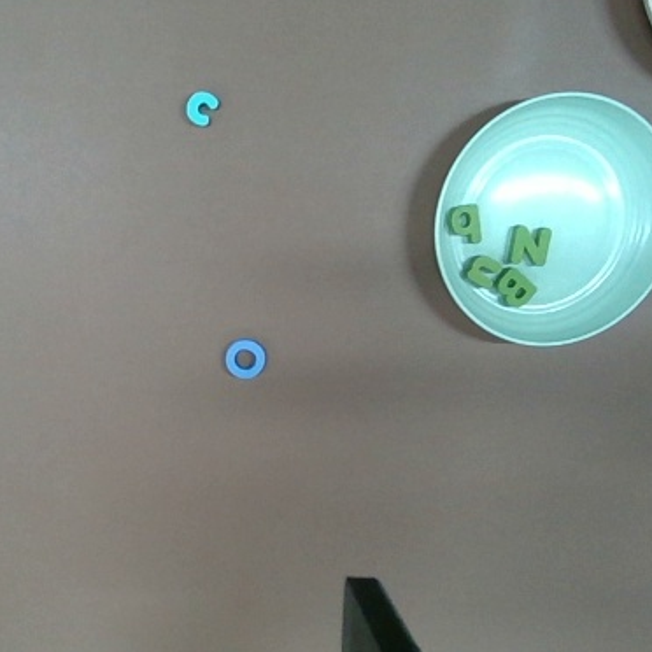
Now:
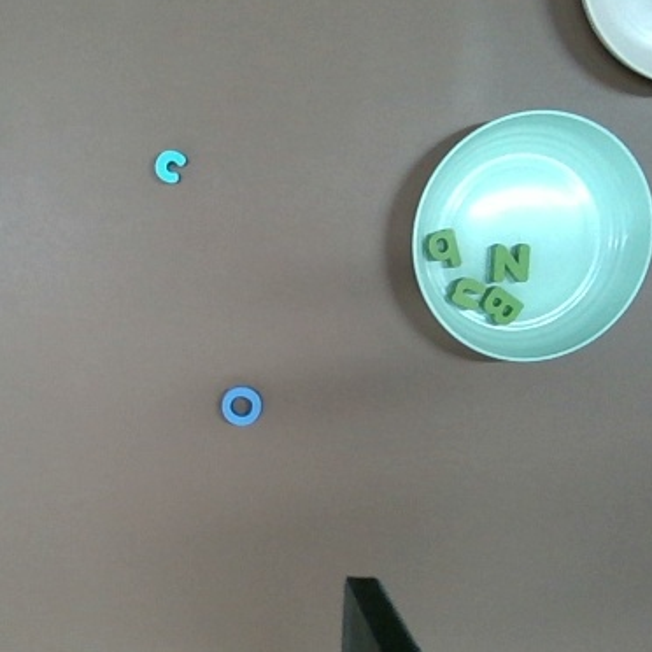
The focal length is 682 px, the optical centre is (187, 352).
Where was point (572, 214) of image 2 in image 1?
[597, 203]
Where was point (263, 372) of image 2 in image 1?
[271, 327]
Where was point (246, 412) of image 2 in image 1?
[249, 366]
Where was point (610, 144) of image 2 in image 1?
[647, 135]
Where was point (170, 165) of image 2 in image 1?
[202, 107]
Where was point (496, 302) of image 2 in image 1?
[511, 283]
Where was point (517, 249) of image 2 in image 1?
[539, 233]
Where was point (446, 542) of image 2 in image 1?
[430, 515]
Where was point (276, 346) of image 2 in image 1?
[286, 303]
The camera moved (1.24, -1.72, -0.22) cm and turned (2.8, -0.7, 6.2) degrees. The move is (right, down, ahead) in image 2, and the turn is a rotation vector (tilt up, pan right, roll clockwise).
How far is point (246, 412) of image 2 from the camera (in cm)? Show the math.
Same point in image 1: (249, 366)
Lens distortion: small
Without the rotation = (249, 366) rotated by (-2.8, 0.7, -6.2) degrees = (260, 392)
Shift in y = 392 - 412 = -20 px
Pixels from centre = 392 - 352 = 40 px
Depth = (focal length * move down - pixels from centre * move ahead) / shift = (682 * (-1.72) - 40 * (-0.22)) / (-20) = (-1173.04 - (-8.8)) / (-20) = -1164.24 / (-20) = 58.2 cm
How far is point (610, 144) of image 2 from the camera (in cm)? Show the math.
Same point in image 1: (647, 135)
Lens distortion: small
Without the rotation = (647, 135) rotated by (-2.8, 0.7, -6.2) degrees = (627, 121)
Shift in y = 121 - 144 = -23 px
Pixels from centre = 121 - 352 = -231 px
Depth = (focal length * move down - pixels from centre * move ahead) / shift = (682 * (-1.72) - (-231) * (-0.22)) / (-23) = (-1173.04 - 50.82) / (-23) = -1223.86 / (-23) = 53.2 cm
